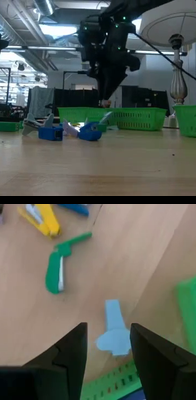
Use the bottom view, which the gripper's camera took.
(1) Is the gap between the fingertips and the green staple remover at pixel (57, 266) smaller than 0.2 meters?
Solution: yes
